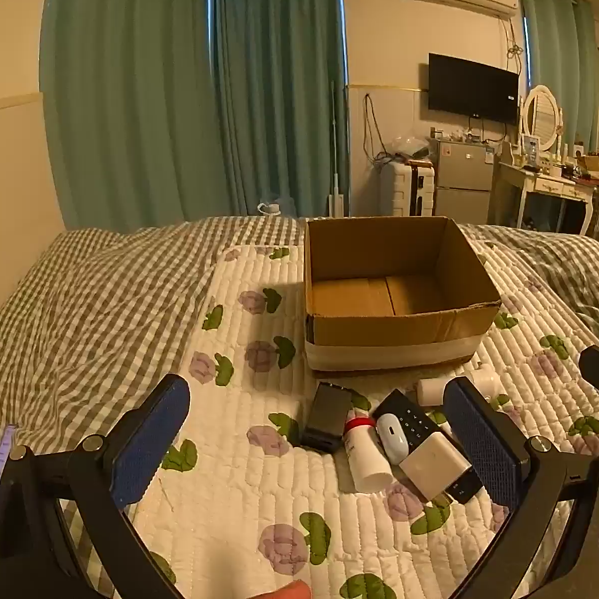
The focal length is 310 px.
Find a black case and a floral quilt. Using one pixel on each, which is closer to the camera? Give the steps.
Black case: at (326, 415), depth ≈ 29.1 cm
Floral quilt: at (247, 488), depth ≈ 22.8 cm
Compare the depths: 22.8 < 29.1
Answer: floral quilt
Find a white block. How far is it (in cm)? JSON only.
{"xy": [433, 466], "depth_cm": 23.3}
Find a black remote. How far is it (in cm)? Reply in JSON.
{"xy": [407, 415], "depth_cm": 30.1}
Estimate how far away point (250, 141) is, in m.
2.07
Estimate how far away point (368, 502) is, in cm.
22.9
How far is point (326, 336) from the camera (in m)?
0.30
